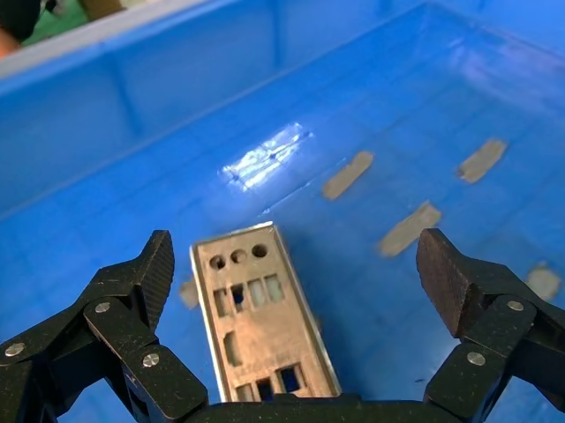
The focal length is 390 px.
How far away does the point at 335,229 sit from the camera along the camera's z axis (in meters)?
0.23

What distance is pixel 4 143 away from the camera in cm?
21.6

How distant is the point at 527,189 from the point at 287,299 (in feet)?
0.59

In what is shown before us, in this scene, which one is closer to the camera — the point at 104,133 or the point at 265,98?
the point at 104,133

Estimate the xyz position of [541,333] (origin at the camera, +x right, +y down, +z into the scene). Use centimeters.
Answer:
(6.8, 3.2, 10.3)

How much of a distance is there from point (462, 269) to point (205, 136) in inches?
8.17

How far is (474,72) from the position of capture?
13.00 inches

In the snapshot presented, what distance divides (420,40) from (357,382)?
0.31 metres

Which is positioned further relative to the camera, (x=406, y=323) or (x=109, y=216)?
(x=109, y=216)

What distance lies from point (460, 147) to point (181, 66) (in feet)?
0.67

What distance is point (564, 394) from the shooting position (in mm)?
99

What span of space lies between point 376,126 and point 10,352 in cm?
26.1

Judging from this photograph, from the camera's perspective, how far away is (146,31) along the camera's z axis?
0.23m

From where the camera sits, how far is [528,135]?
0.935ft

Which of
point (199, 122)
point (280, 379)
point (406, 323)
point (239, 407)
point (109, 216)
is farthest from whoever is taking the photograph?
point (199, 122)

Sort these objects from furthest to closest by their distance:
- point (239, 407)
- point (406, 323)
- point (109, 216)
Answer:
point (109, 216) → point (406, 323) → point (239, 407)

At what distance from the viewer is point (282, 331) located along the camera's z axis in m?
0.17

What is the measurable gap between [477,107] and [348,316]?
8.12 inches

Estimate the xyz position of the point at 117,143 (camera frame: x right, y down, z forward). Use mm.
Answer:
(-115, -48, 263)

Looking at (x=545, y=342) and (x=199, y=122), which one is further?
(x=199, y=122)

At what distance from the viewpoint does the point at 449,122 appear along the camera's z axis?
0.960 ft

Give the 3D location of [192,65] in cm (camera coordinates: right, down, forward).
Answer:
(-6.2, -10.1, 26.5)

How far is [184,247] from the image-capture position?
0.743 feet
